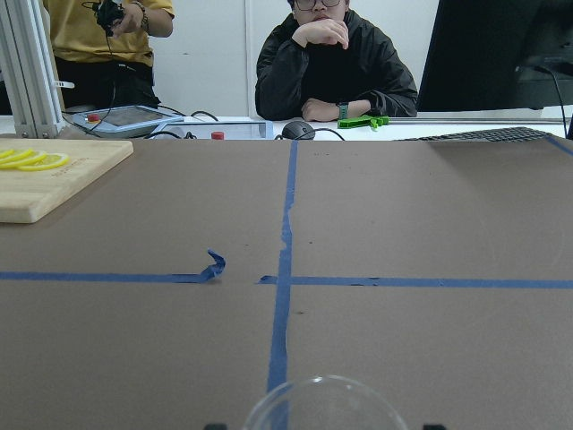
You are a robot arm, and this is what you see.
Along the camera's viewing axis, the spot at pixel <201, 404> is 20.6cm out.
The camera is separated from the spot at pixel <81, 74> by 160.0cm.
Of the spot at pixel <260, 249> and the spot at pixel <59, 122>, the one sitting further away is the spot at pixel <59, 122>.
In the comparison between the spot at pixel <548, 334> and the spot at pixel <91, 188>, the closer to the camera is the spot at pixel <548, 334>.
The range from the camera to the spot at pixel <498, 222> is 39.7cm.
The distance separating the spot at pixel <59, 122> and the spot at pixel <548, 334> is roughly 68.6cm.
